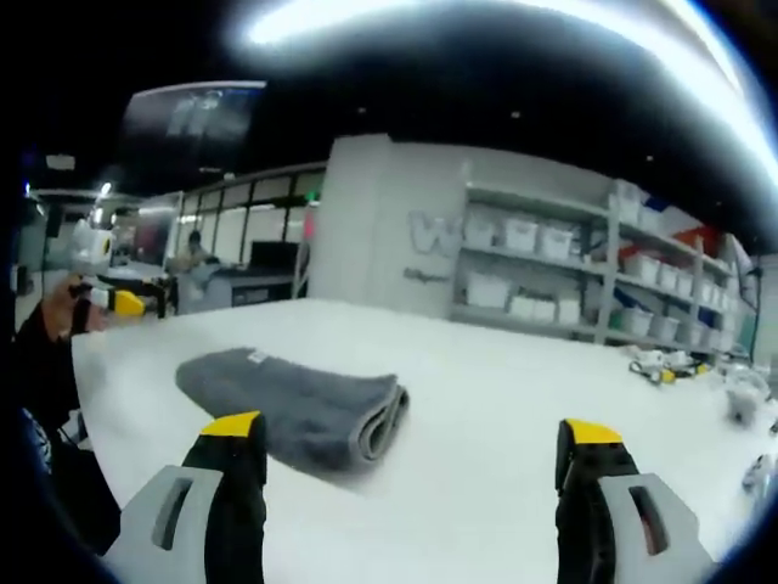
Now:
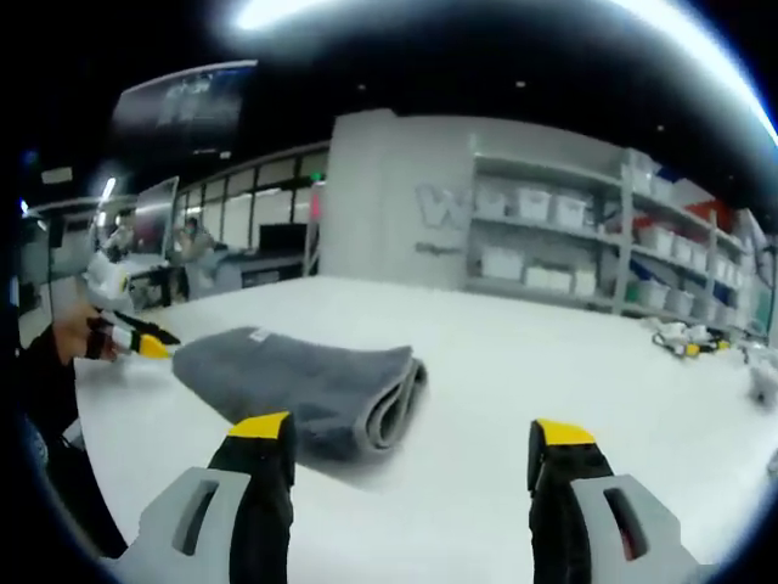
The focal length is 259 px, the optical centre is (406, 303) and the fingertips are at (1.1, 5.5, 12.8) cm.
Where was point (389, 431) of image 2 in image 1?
[376, 446]
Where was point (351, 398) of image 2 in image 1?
[344, 417]
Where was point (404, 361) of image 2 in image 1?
[389, 387]
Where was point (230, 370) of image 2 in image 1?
[233, 388]
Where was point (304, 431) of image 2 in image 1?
[303, 442]
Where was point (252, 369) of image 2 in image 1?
[253, 387]
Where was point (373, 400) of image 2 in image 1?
[364, 420]
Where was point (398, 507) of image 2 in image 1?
[383, 509]
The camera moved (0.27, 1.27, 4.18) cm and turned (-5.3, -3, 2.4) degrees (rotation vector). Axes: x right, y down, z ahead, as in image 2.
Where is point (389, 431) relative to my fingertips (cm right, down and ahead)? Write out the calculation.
Match in image 1: (376, 446)
Lens distortion: too large to triangulate
Depth ≈ 21.2 cm
Right of the camera ≈ -1.6 cm
Down from the camera ≈ 11.4 cm
Offset = (right, down, depth) - fingertips = (-1.6, 11.4, 21.2) - (1.1, 5.5, 12.8) = (-2.7, 5.9, 8.4) cm
Between the fingers? no
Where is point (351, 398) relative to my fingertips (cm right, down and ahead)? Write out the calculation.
Match in image 1: (344, 417)
Lens distortion: too large to triangulate
Depth ≈ 23.9 cm
Right of the camera ≈ -5.4 cm
Down from the camera ≈ 9.3 cm
Offset = (right, down, depth) - fingertips = (-5.4, 9.3, 23.9) - (1.1, 5.5, 12.8) = (-6.5, 3.8, 11.1) cm
Between the fingers? no
